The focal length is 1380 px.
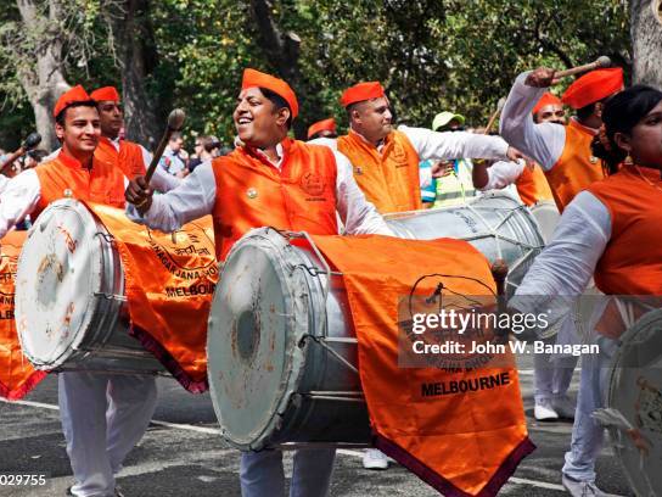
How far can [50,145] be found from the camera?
23187mm

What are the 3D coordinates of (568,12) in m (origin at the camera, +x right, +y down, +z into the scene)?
(3.06, -3.03, 17.72)

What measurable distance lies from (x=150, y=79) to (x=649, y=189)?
80.6 ft

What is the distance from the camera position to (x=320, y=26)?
20422 millimetres

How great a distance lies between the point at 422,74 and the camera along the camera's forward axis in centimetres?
1995

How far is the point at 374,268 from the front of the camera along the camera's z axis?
4.32 m

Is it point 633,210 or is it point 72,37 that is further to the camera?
point 72,37

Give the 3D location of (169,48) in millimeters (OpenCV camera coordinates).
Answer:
(-3309, -4108, 28234)

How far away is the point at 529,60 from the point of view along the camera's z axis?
19391mm

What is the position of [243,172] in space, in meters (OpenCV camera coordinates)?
(-0.34, -0.30, 5.38)

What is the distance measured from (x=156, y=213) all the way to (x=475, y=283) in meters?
1.39

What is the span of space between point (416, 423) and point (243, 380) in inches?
22.4

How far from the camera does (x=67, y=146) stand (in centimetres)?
683

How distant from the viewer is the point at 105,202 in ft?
22.4

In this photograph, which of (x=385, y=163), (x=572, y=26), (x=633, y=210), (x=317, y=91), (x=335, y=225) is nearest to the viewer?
(x=633, y=210)

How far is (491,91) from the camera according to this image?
1925 centimetres

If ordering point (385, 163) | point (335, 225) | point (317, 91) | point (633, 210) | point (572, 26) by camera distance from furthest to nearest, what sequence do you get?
point (317, 91), point (572, 26), point (385, 163), point (335, 225), point (633, 210)

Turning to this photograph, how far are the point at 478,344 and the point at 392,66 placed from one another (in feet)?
52.2

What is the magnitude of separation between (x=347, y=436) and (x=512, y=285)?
1.43m

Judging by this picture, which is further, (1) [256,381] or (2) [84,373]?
(2) [84,373]

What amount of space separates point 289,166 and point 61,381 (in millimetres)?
1611

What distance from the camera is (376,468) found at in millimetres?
6797

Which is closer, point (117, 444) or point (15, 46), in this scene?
point (117, 444)
